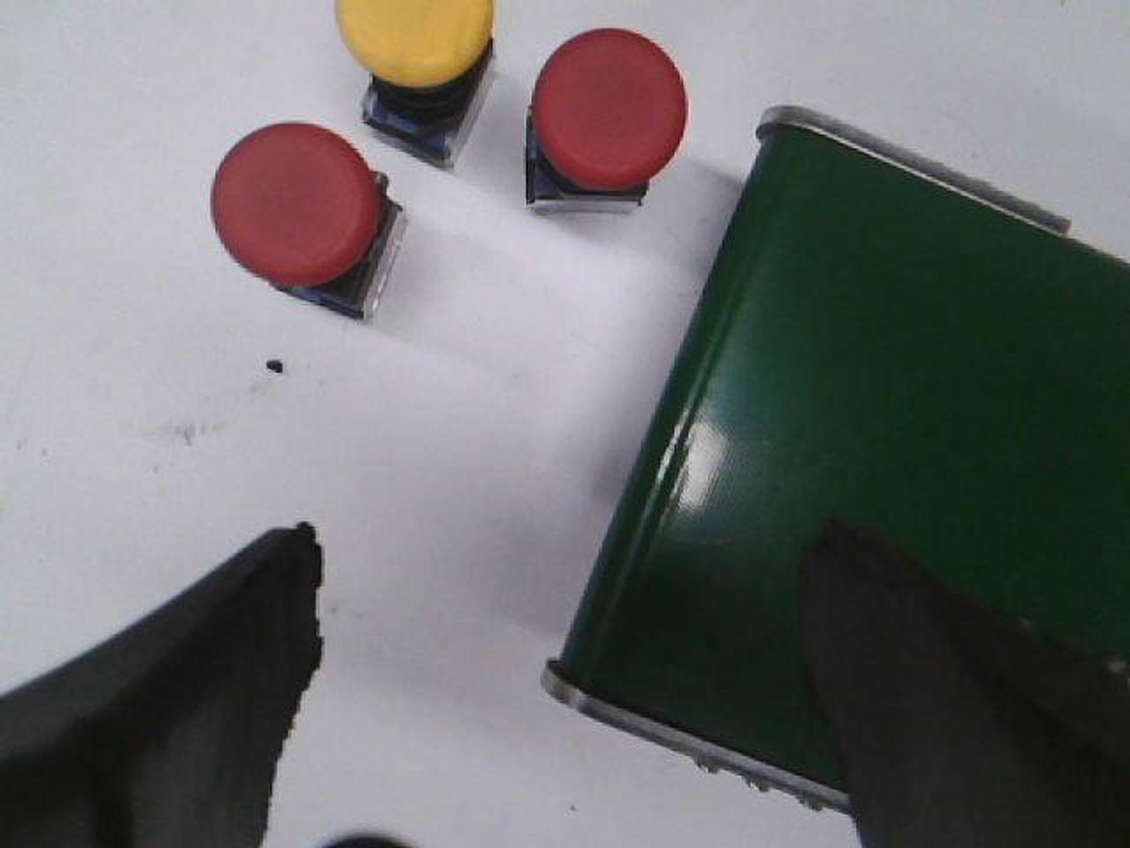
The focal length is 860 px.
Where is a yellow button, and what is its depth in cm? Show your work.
Position in the image: (414, 43)
Edge pixels: (346, 44), (486, 44)
Apparent span = 486 - 346 = 140 px
Real span: about 3.4 cm
Distance = focal length * real span / apparent span = 860 * 3.4 / 140 = 20.9 cm
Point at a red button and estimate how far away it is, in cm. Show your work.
Position in the image: (295, 198)
Edge pixels: (236, 144), (353, 262)
Apparent span = sqrt((353 - 236)^2 + (262 - 144)^2) = 166 px
Real span: about 3.8 cm
Distance = focal length * real span / apparent span = 860 * 3.8 / 166 = 19.7 cm
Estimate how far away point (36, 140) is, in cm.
27.4
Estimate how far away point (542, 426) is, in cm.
28.4
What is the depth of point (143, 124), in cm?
27.7
